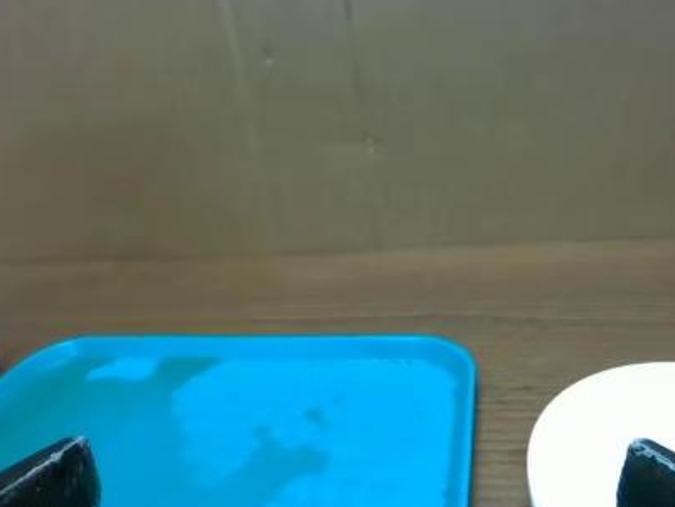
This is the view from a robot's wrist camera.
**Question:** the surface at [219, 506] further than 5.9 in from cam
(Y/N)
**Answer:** Y

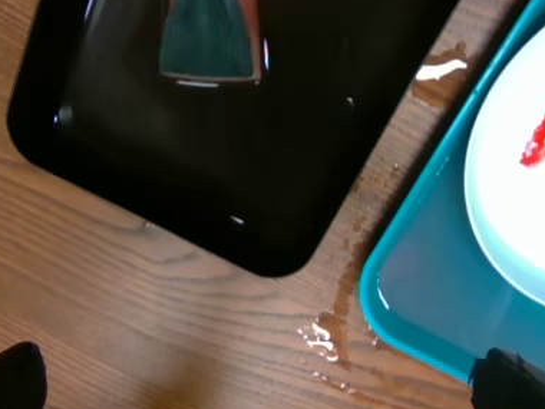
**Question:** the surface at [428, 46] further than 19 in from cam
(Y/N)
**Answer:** N

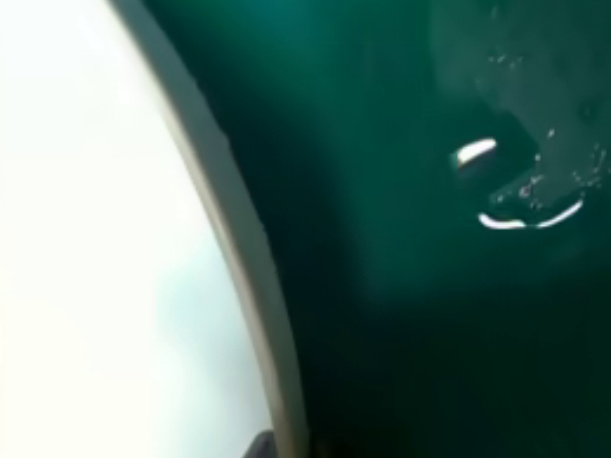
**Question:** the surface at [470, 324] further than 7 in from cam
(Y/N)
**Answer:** N

